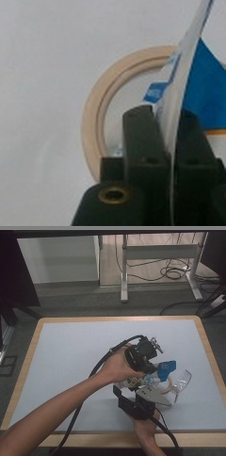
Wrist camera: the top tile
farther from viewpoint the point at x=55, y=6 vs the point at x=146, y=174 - the point at x=55, y=6
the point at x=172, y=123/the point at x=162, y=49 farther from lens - the point at x=162, y=49
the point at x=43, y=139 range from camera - 26.0 cm
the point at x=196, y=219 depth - 8.5 cm
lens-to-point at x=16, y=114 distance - 26.6 cm
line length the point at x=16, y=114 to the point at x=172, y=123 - 18.6 cm
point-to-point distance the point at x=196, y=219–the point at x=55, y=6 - 24.0 cm
